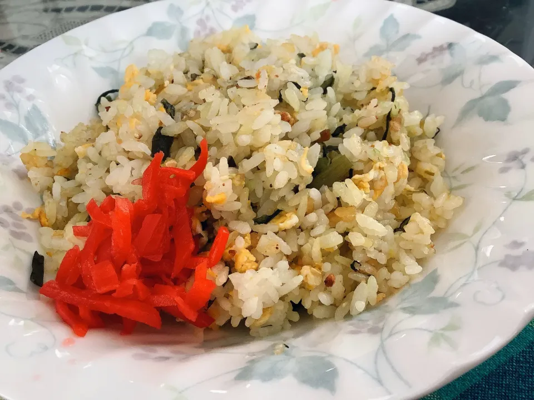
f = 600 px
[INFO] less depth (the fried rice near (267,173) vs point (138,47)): fried rice near (267,173)
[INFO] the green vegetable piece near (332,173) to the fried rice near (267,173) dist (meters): 0.027
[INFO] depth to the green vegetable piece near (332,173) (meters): 0.214
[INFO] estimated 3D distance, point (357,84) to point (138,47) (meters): 0.103
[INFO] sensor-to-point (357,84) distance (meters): 0.238
